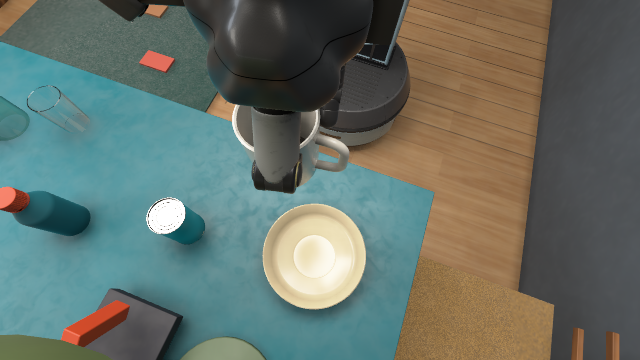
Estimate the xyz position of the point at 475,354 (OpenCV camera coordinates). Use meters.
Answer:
(0.424, 0.475, 0.821)

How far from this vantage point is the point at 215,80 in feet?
0.529

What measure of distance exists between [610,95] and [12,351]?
1.747 m

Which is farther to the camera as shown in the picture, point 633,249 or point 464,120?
point 464,120

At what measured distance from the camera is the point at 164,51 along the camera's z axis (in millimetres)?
1761

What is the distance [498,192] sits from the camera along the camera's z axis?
1518 millimetres

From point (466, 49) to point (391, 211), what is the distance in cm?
165.4

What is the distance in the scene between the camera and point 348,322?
1.909 feet

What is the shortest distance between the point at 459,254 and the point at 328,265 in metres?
1.023

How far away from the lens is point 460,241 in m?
1.422

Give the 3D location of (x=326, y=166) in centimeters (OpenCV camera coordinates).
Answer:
(0.8, -1.6, 35.7)

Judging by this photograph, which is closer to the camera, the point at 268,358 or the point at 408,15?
the point at 268,358

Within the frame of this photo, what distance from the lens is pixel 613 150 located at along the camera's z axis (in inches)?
43.49

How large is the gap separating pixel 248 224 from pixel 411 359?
582mm

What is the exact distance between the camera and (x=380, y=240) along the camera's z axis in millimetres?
641

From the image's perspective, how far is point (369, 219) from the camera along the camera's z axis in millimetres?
657

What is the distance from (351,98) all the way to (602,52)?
3.767ft

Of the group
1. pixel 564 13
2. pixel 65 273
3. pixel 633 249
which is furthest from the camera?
pixel 564 13

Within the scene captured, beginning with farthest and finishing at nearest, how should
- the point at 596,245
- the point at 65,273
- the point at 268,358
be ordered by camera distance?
the point at 596,245 → the point at 65,273 → the point at 268,358

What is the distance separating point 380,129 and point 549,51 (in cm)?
128.7

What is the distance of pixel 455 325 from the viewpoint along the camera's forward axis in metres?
0.846

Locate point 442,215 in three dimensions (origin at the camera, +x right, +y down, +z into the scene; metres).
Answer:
(0.596, 0.173, 1.466)

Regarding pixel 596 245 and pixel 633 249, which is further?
pixel 596 245
